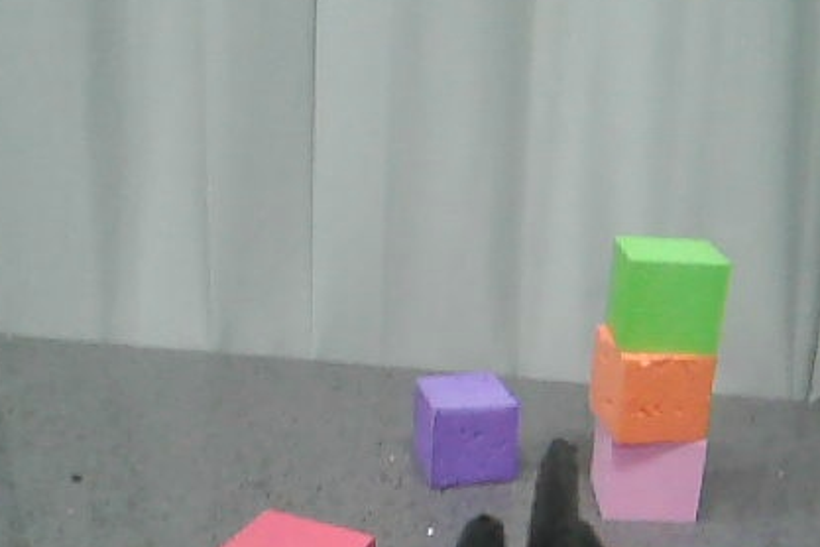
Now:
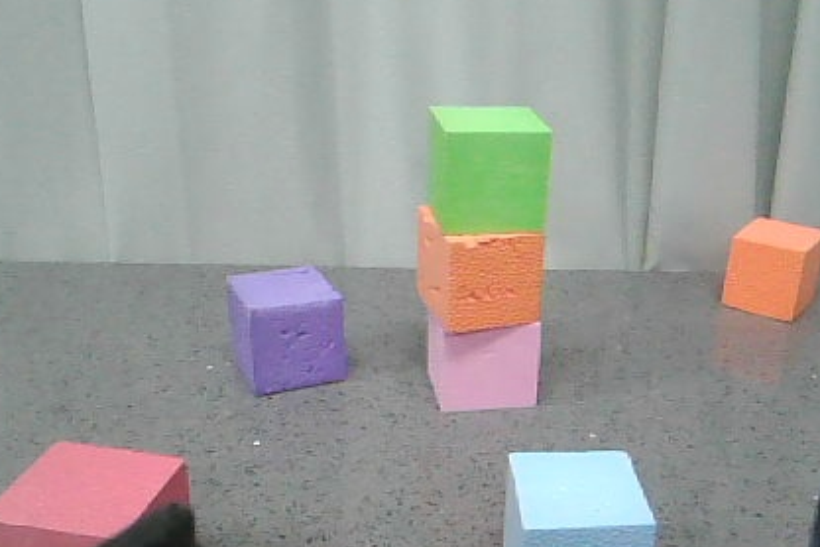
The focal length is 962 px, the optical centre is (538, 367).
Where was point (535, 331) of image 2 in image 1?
[700, 450]
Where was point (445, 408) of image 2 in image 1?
[607, 515]
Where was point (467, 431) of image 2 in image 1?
[627, 541]
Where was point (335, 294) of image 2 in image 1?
[511, 400]
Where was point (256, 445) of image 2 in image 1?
[430, 534]
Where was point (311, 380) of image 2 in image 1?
[483, 478]
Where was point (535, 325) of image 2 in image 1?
[701, 444]
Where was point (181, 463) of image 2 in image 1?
[371, 540]
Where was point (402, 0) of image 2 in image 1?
[593, 138]
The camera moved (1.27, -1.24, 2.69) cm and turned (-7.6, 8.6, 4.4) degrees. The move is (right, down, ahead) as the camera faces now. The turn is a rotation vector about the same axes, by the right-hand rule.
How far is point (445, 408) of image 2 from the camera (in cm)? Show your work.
In image 1: (607, 515)
Lens distortion: small
Without the rotation = (607, 515) rotated by (7.6, -8.6, -4.4) degrees = (468, 386)
Disparity in x = 468 − 445 = 23 px
Pixels from centre = 468 − 538 = -70 px
Depth = (focal length × move right − pixels from centre × move ahead) / disparity = (962 × 1.27 − (-70) × 2.69) / 23 = (1221.74 − (-188.3)) / 23 = 1410.04 / 23 = 61.3 cm
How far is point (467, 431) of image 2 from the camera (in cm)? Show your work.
In image 1: (627, 541)
Lens distortion: small
Without the rotation = (627, 541) rotated by (7.6, -8.6, -4.4) degrees = (490, 409)
Disparity in x = 490 − 467 = 23 px
Pixels from centre = 490 − 538 = -48 px
Depth = (focal length × move right − pixels from centre × move ahead) / disparity = (962 × 1.27 − (-48) × 2.69) / 23 = (1221.74 − (-129.12)) / 23 = 1350.86 / 23 = 58.7 cm
